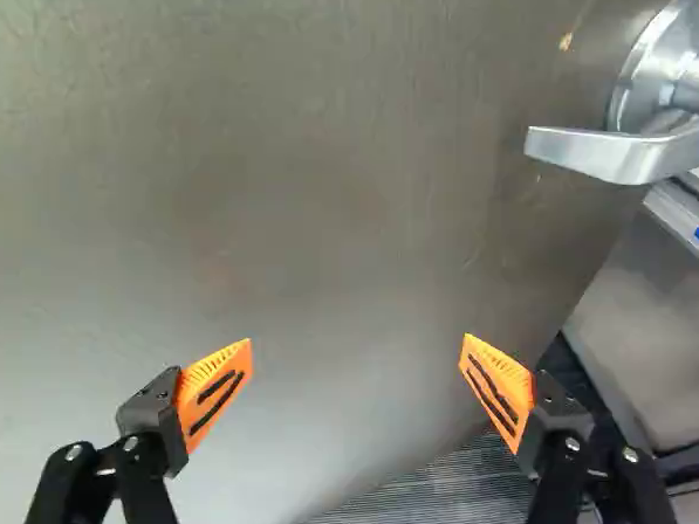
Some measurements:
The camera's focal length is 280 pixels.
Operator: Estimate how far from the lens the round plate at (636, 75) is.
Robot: 14.6 cm.
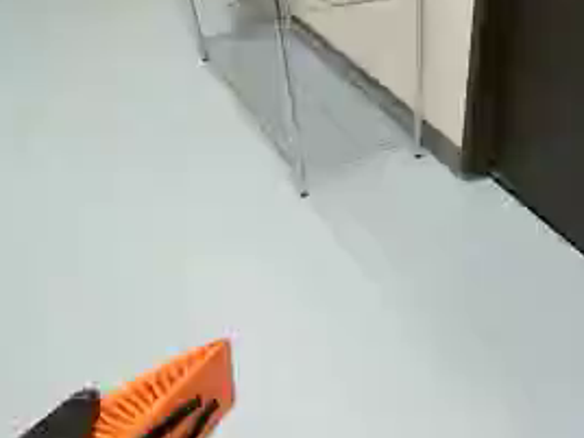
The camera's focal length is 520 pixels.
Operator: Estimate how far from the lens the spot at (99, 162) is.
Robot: 185.0 cm.
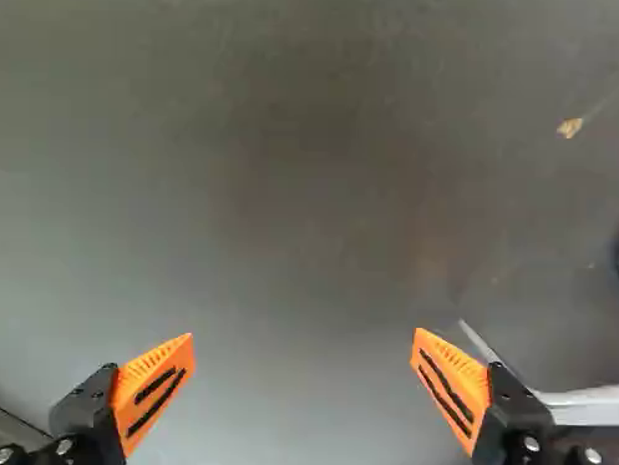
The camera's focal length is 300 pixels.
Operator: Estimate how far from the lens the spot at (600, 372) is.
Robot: 19.7 cm.
